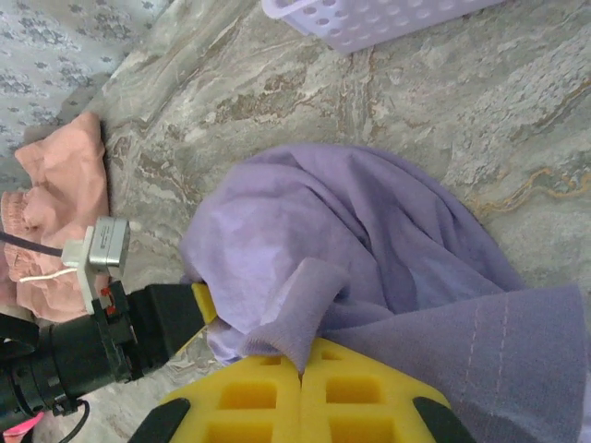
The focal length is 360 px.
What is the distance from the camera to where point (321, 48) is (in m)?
0.312

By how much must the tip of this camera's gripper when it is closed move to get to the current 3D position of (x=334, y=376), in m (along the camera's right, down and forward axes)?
(0.007, -0.005, -0.022)

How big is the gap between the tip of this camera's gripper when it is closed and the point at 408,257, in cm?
14.5

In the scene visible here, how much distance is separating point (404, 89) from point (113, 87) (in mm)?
468

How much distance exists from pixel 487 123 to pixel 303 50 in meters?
0.176

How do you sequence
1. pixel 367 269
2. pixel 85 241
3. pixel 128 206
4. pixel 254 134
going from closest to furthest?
pixel 367 269
pixel 85 241
pixel 254 134
pixel 128 206

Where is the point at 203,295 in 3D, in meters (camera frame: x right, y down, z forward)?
(-0.075, 0.060, 0.291)

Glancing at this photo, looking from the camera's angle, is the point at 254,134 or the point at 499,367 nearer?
the point at 499,367

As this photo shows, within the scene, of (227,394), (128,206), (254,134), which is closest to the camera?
(227,394)

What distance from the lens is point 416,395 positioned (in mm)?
63

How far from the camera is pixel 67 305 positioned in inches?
20.97

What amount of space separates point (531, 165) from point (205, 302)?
0.247 m

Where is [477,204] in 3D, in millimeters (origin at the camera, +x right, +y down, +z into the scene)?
(115, -11, 228)

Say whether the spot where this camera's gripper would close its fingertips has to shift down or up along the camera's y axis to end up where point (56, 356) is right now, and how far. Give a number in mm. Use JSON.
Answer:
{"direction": "down", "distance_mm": 56}

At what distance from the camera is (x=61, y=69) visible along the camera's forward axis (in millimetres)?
527

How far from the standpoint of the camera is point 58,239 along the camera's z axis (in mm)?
515

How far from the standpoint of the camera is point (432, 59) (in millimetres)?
253

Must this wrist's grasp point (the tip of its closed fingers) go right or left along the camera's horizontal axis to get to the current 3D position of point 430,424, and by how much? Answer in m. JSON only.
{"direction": "right", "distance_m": 0.020}

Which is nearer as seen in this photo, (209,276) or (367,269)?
(367,269)

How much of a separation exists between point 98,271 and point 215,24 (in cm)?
29.8

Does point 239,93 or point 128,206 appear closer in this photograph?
point 239,93

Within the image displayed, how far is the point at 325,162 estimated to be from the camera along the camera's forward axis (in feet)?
0.797

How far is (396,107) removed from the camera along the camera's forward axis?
267mm

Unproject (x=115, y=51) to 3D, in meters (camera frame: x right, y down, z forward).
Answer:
(-0.265, -0.250, 0.523)

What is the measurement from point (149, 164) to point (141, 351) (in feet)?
0.899

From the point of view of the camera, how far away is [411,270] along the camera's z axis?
21.8cm

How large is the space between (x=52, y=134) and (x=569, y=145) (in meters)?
0.686
